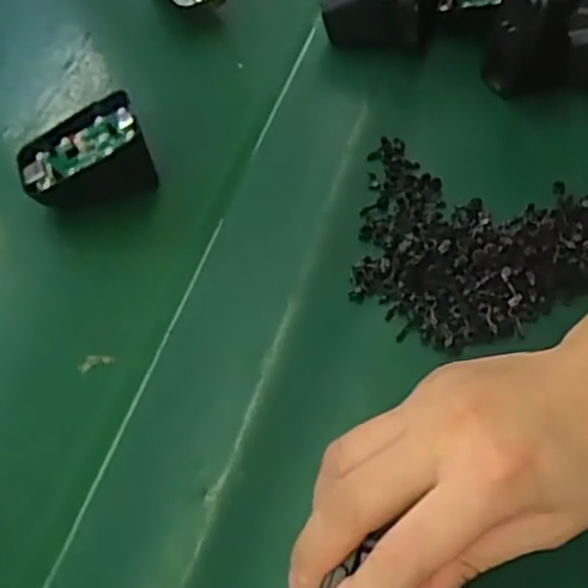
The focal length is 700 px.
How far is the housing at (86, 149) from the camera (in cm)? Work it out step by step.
Endpoints: (20, 184), (145, 139)
True size ≈ 7.1 cm
Size in pixels = sqrt((145 - 20)^2 + (184 - 139)^2) = 133 px
Depth = focal length * true size / size in pixels = 700 * 7.1 / 133 = 37.4 cm
